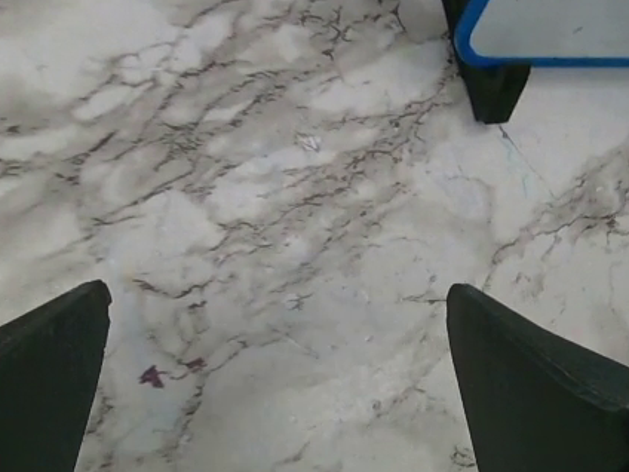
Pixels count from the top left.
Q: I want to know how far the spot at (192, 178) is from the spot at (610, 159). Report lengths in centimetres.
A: Straight line: 21.0 centimeters.
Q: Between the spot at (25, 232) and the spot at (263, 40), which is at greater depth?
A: The spot at (263, 40), by depth.
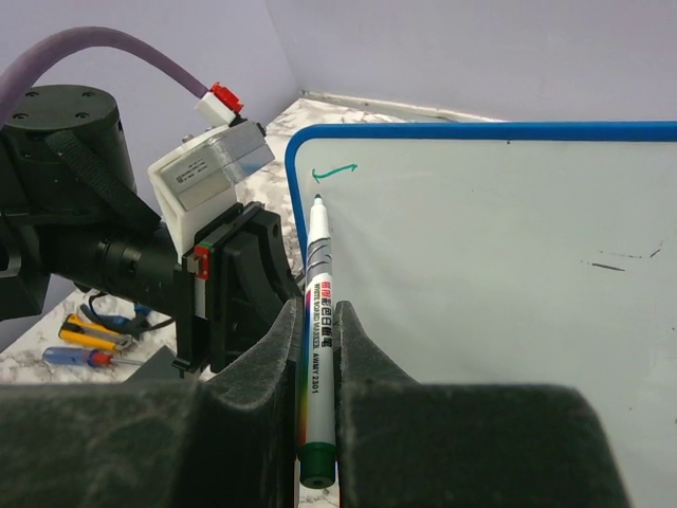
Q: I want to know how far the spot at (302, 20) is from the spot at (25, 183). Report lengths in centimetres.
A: Straight line: 66.3 centimeters.
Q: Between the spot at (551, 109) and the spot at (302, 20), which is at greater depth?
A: The spot at (302, 20), by depth.
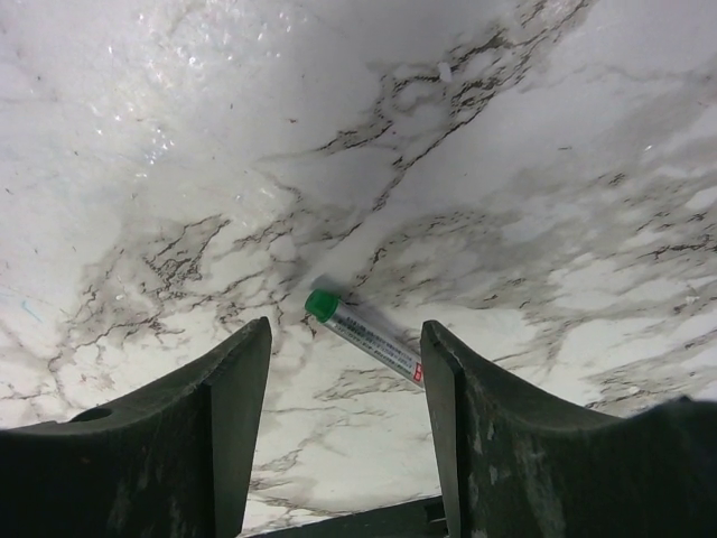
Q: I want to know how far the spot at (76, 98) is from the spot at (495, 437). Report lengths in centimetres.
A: Straight line: 13.2 centimeters.
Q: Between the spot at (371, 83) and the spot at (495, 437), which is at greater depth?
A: The spot at (371, 83), by depth.
